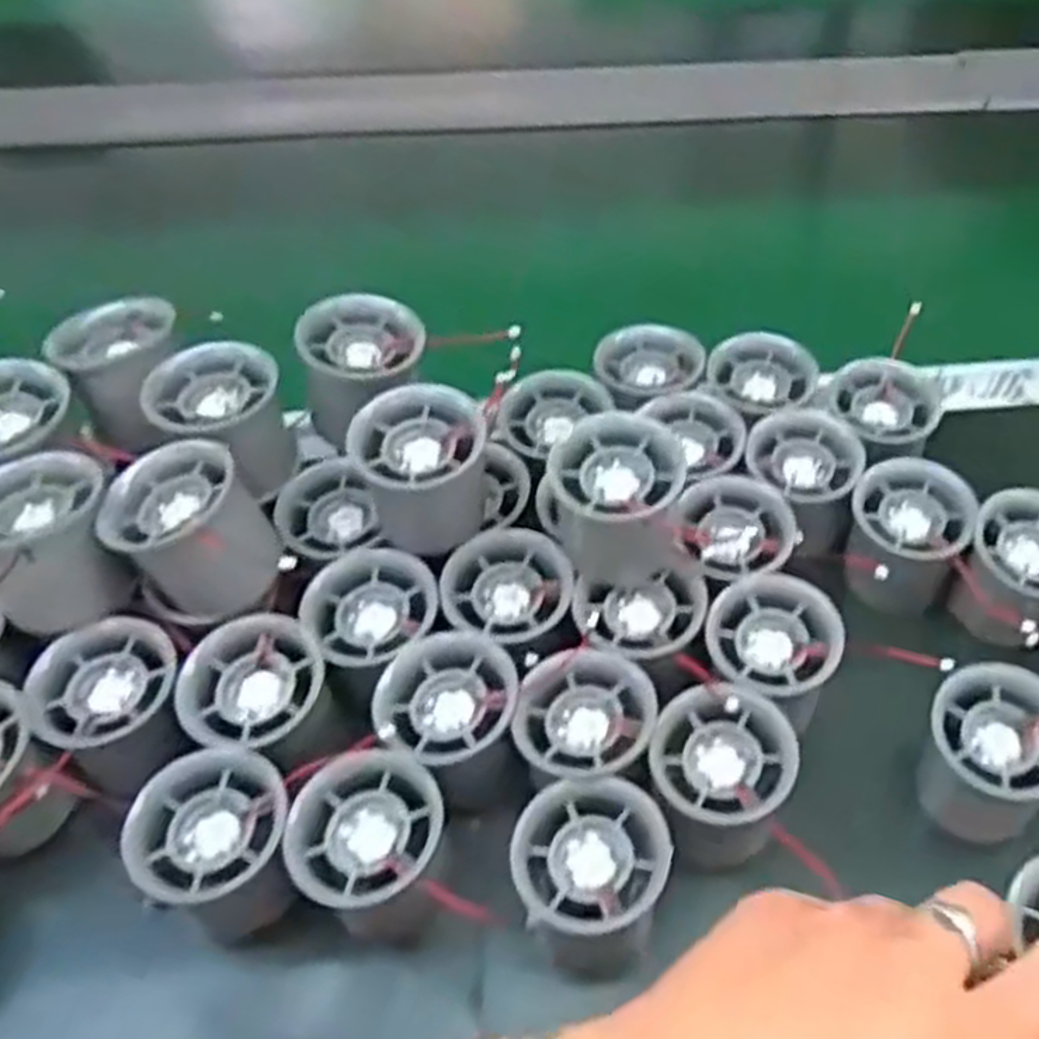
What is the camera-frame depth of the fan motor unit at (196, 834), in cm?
41.7
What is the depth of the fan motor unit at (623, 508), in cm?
46.7
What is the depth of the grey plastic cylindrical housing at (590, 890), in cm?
41.4
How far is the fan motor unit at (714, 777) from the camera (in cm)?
43.0
